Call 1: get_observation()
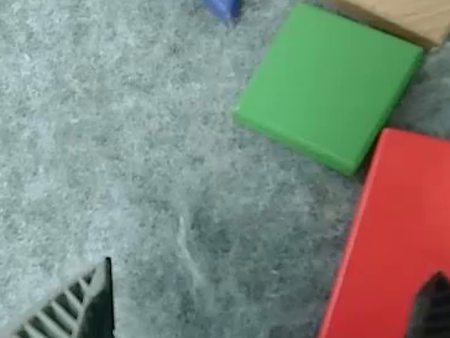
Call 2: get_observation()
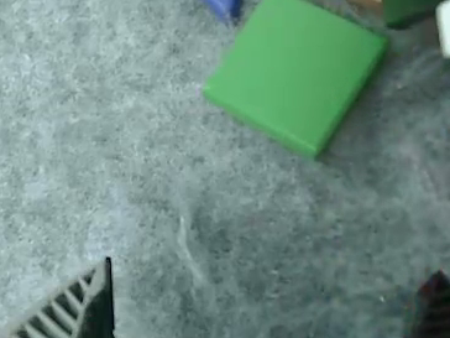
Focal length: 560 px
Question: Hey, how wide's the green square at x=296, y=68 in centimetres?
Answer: It measures about 3.5 cm.

